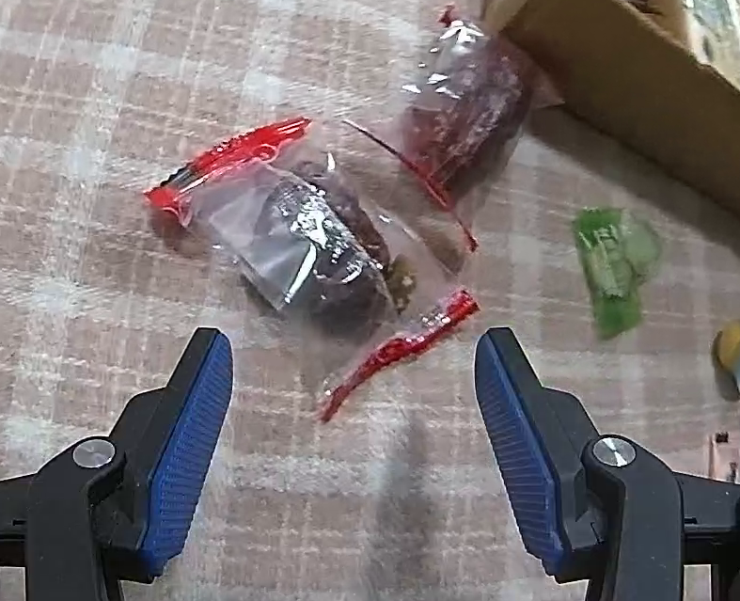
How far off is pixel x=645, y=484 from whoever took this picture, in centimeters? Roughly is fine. Approximately 7 centimeters.
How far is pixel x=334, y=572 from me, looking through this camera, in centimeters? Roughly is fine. Approximately 15 centimeters.
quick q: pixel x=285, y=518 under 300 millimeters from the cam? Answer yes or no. Yes.
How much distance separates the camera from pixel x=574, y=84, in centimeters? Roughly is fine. Approximately 20 centimeters.
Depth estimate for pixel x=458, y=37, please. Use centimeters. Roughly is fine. Approximately 17 centimeters.
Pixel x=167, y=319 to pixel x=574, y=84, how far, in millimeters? Approximately 162 millimeters.
